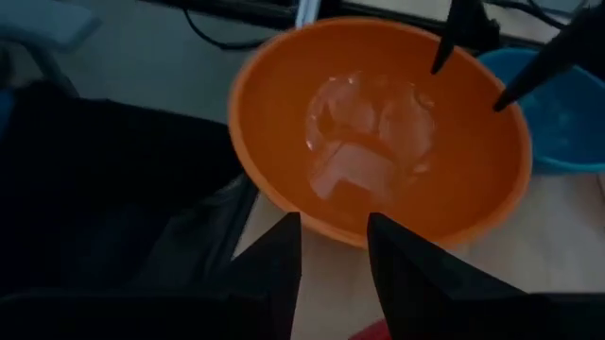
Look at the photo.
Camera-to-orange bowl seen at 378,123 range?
0.304 m.
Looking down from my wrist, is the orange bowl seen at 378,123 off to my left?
No.
